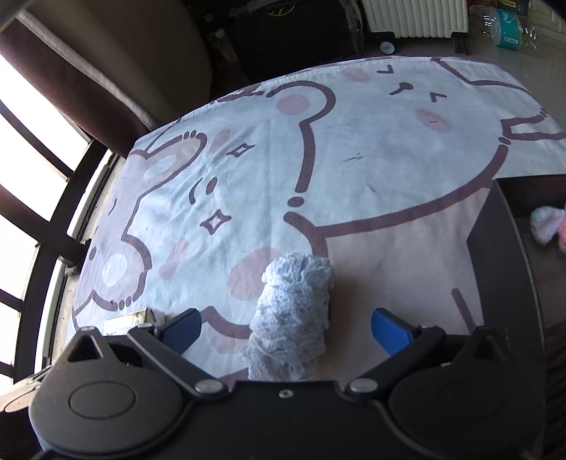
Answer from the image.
Input: What's the depth of the spot at pixel 206,262 in this frame? Report lengths in millimeters.
Output: 230mm.
Input: Quick one: the spot at pixel 271,106 nearer the lens than the spot at pixel 319,344? Yes or no?
Output: No.
Input: If I'm looking through this camera, how far away is the spot at pixel 313,102? Report lengths in millimeters.
Output: 297mm.
Input: Between the spot at pixel 271,106 and the spot at pixel 313,102, what's the distance? Report lengths in millimeters.
Output: 59mm.
Input: Distance, the spot at pixel 482,93 to the spot at pixel 439,254? Report lengths in millimeters.
Output: 248mm.
Input: Find the distance between the spot at pixel 443,179 and the camera. Report lengths in millimeters.
Output: 190mm.
Input: Can you measure the spot at pixel 206,262 to the spot at pixel 443,179? Report lengths in millimeters.
Output: 221mm.
Input: At what distance from the camera does the spot at pixel 439,254 appear? Report lengths in millimeters.
Output: 165mm.
